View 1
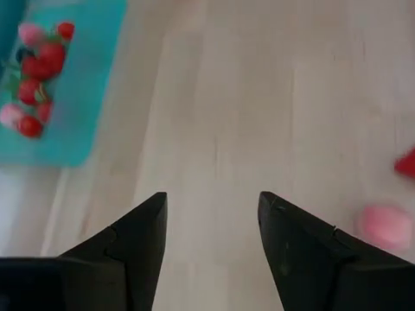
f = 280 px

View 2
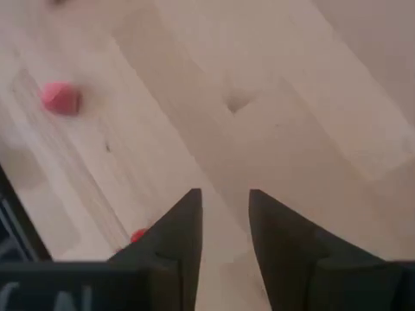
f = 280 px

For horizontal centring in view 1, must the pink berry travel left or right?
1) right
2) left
2)
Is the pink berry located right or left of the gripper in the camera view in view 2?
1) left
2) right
1)
